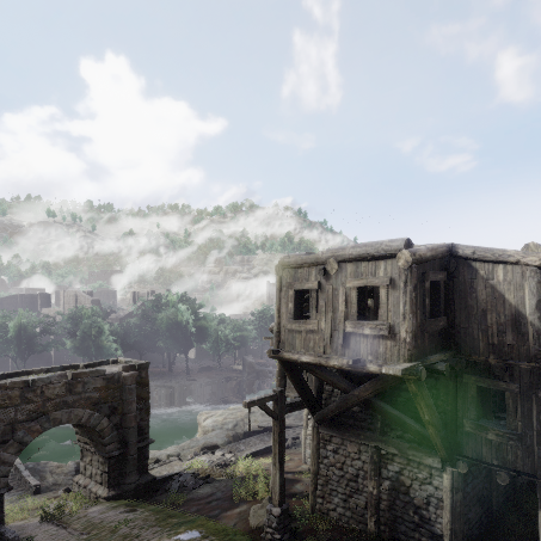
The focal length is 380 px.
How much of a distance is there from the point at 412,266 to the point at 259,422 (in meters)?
23.8

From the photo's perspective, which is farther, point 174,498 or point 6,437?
point 174,498

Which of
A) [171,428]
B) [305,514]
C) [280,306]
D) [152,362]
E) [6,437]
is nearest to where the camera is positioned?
[280,306]

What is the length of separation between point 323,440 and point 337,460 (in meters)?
0.84

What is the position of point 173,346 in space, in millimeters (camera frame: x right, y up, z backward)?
(-14228, -11866, -58595)

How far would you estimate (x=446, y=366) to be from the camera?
876 centimetres

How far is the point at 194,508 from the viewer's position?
15.1 metres

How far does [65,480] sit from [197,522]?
14221 mm

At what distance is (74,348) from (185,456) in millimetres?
30292

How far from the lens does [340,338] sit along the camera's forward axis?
32.9ft

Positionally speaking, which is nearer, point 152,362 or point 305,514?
point 305,514

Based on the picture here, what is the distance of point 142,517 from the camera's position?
1387 centimetres

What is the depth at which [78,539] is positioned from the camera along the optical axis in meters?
12.8

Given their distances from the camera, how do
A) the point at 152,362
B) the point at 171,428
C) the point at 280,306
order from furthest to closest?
the point at 152,362 → the point at 171,428 → the point at 280,306

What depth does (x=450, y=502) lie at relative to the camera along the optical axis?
932 cm

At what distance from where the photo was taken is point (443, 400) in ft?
32.3

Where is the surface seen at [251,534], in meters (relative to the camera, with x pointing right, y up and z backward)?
(-0.59, -8.57, -11.80)

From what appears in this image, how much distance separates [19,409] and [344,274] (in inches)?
514

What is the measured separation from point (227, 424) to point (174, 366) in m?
40.2

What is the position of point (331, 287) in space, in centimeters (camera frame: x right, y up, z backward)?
(174, -52, -1057)

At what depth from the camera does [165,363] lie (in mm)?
70748

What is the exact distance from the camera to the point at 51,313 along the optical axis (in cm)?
8299

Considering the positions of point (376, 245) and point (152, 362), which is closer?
point (376, 245)
